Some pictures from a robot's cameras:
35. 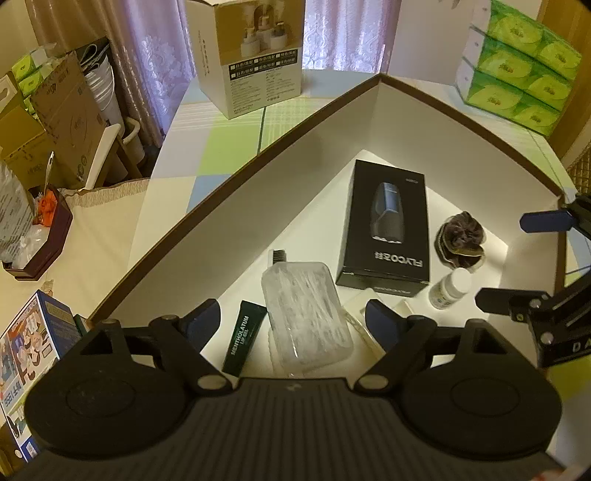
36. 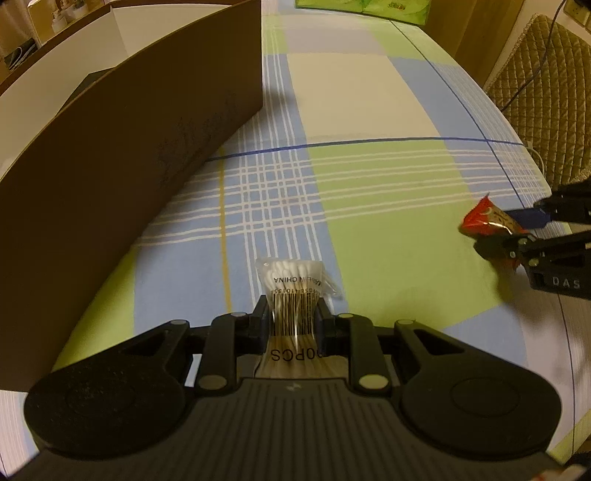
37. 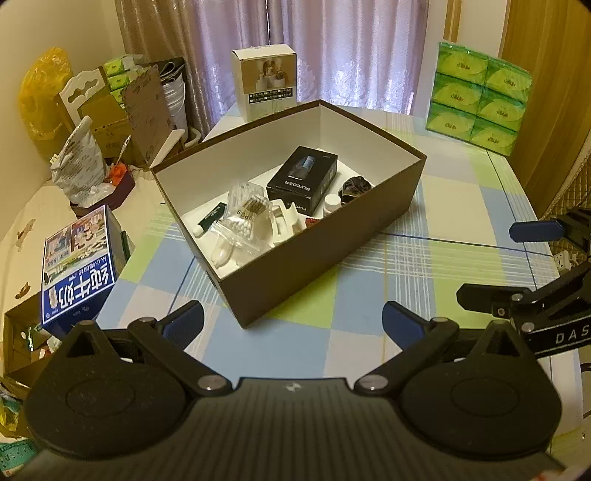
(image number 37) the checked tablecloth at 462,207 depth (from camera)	0.464 meters
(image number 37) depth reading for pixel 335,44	1.201 meters
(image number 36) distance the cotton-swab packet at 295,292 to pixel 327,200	0.091 meters
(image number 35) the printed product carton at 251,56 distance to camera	0.304 meters
